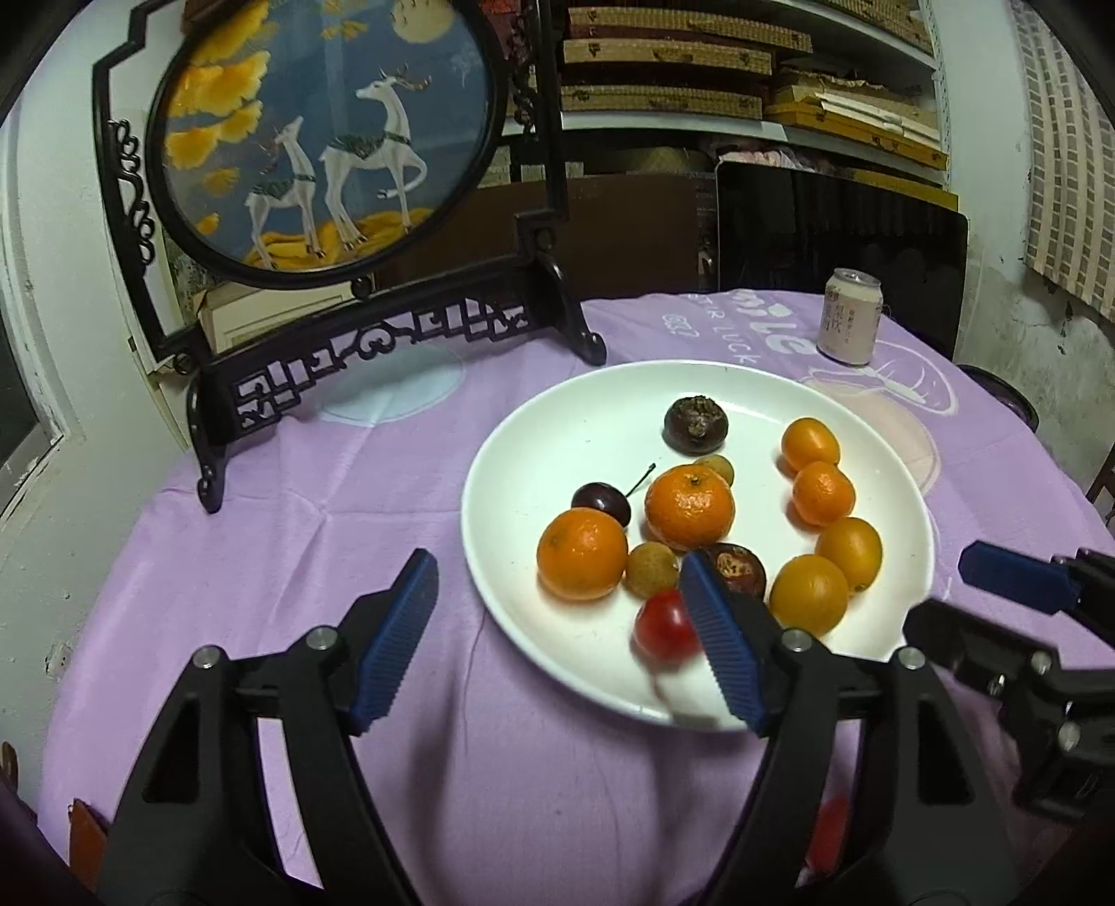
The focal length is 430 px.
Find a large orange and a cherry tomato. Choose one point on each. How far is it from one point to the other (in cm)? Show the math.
Large orange: at (582, 555), depth ≈ 17.1 cm
Cherry tomato: at (666, 624), depth ≈ 14.8 cm
Gap across the image ≈ 3.8 cm
Depth gap = 17.1 - 14.8 = 2.3 cm
Total distance = sqrt(gap across the image^2 + depth gap^2) = sqrt(3.8^2 + 2.3^2) = 4.4 cm
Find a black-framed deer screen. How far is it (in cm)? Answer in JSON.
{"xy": [328, 133], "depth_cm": 23.2}
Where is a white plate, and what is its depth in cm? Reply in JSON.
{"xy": [558, 419], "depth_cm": 28.1}
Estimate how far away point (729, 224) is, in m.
0.87
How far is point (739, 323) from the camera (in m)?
0.45
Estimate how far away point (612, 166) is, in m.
0.94
